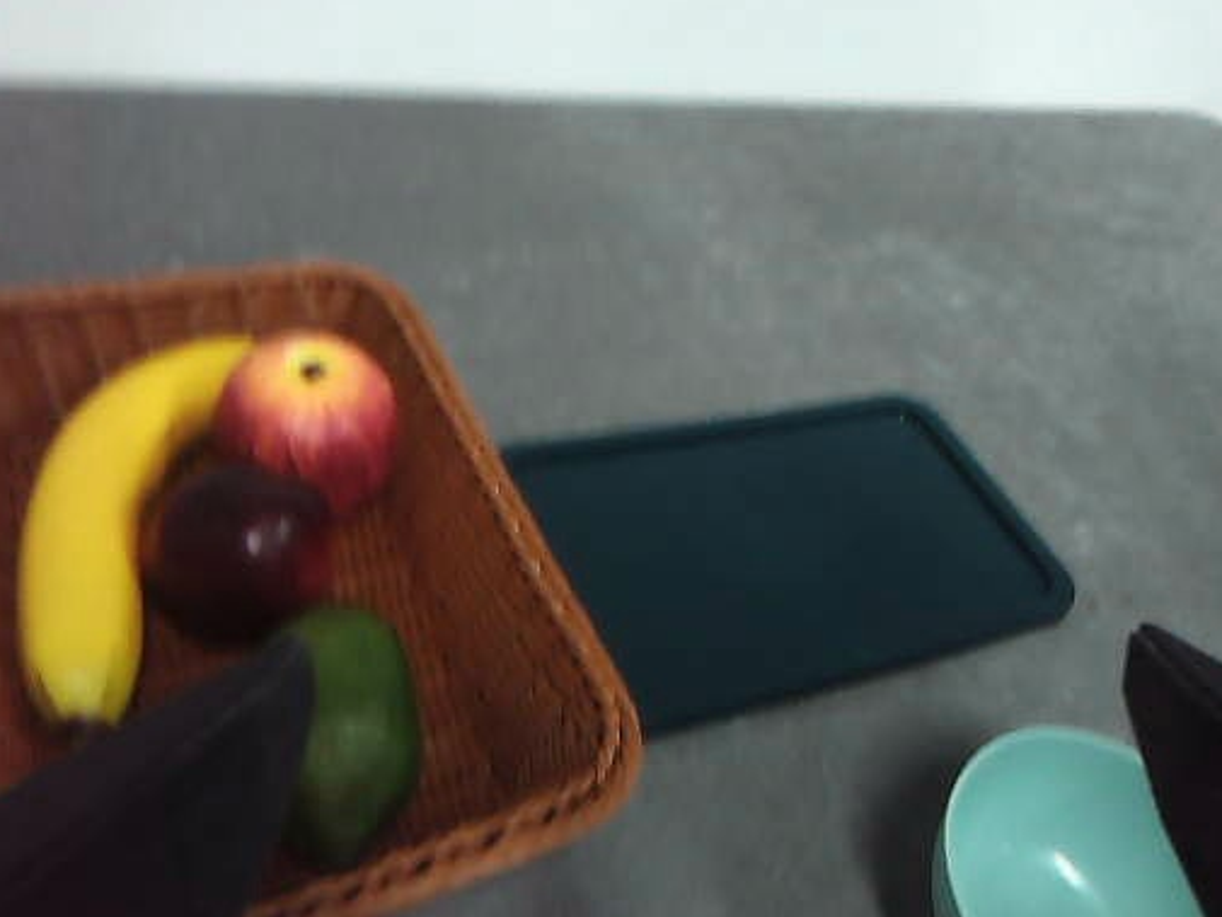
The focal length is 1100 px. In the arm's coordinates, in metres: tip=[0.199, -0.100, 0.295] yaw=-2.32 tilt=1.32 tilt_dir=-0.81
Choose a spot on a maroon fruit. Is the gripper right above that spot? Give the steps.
Maroon fruit: pixel (235, 540)
Going straight down, the gripper lands: below the image
Offset right in the image ≈ -0.130 m
Offset up in the image ≈ 0.194 m
Image right, in the arm's axes = (cos(yaw), sin(yaw)) = (cos(-2.32), sin(-2.32)) = (-0.681, -0.732)
Image up, in the arm's axes = (-sin(yaw), cos(yaw)) = (0.732, -0.681)
Move = offset right * image right + offset up * image up = -0.130 * (-0.681, -0.732) + 0.194 * (0.732, -0.681) = (0.231, -0.037) m
New position = tip + move = (0.199, -0.100) + (0.231, -0.037) = (0.430, -0.137) m
Length of the move = sqrt(0.231^2 + (-0.037)^2) = 0.234 m
Lined up (within 0.02 m)? 0.234 >= 0.02, so no
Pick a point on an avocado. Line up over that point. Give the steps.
Avocado: pixel (359, 770)
Going straight down, the gripper lands: below the image
Offset right in the image ≈ -0.071 m
Offset up in the image ≈ 0.124 m
Image right, in the arm's axes = (cos(yaw), sin(yaw)) = (cos(-2.32), sin(-2.32)) = (-0.681, -0.732)
Image up, in the arm's axes = (-sin(yaw), cos(yaw)) = (0.732, -0.681)
Move = offset right * image right + offset up * image up = -0.071 * (-0.681, -0.732) + 0.124 * (0.732, -0.681) = (0.139, -0.032) m
New position = tip + move = (0.199, -0.100) + (0.139, -0.032) = (0.338, -0.132) m
Length of the move = sqrt(0.139^2 + (-0.032)^2) = 0.143 m
Lined up before moving (within 0.02 m)? 0.143 >= 0.02, so no
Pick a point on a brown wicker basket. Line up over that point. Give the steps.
Brown wicker basket: pixel (531, 760)
Going straight down, the gripper lands: below the image
Offset right in the image ≈ -0.020 m
Offset up in the image ≈ 0.156 m
Image right, in the arm's axes = (cos(yaw), sin(yaw)) = (cos(-2.32), sin(-2.32)) = (-0.681, -0.732)
Image up, in the arm's axes = (-sin(yaw), cos(yaw)) = (0.732, -0.681)
Move = offset right * image right + offset up * image up = -0.020 * (-0.681, -0.732) + 0.156 * (0.732, -0.681) = (0.128, -0.092) m
New position = tip + move = (0.199, -0.100) + (0.128, -0.092) = (0.327, -0.192) m
Length of the move = sqrt(0.128^2 + (-0.092)^2) = 0.158 m
Lined up before moving (within 0.02 m)? 0.158 >= 0.02, so no
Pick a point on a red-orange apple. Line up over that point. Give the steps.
Red-orange apple: pixel (306, 410)
Going straight down, the gripper lands: below the image
Offset right in the image ≈ -0.125 m
Offset up in the image ≈ 0.251 m
Image right, in the arm's axes = (cos(yaw), sin(yaw)) = (cos(-2.32), sin(-2.32)) = (-0.681, -0.732)
Image up, in the arm's axes = (-sin(yaw), cos(yaw)) = (0.732, -0.681)
Move = offset right * image right + offset up * image up = -0.125 * (-0.681, -0.732) + 0.251 * (0.732, -0.681) = (0.269, -0.079) m
New position = tip + move = (0.199, -0.100) + (0.269, -0.079) = (0.468, -0.179) m
Length of the move = sqrt(0.269^2 + (-0.079)^2) = 0.280 m
Lined up before moving (within 0.02 m)? 0.280 >= 0.02, so no
